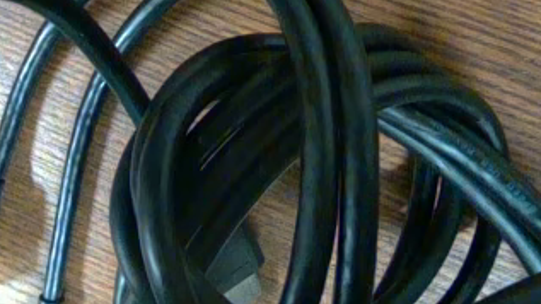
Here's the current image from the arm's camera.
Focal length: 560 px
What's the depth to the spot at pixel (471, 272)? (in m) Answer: approx. 0.130m
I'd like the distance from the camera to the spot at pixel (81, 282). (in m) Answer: approx. 0.156m
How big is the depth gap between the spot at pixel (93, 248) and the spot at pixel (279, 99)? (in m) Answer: approx. 0.052m
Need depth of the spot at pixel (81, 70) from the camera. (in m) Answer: approx. 0.145m
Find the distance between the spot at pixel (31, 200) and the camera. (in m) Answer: approx. 0.154m
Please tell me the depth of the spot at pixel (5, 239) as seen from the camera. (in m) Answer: approx. 0.157m
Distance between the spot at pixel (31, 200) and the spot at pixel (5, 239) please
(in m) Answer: approx. 0.016m
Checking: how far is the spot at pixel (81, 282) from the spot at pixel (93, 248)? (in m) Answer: approx. 0.012m
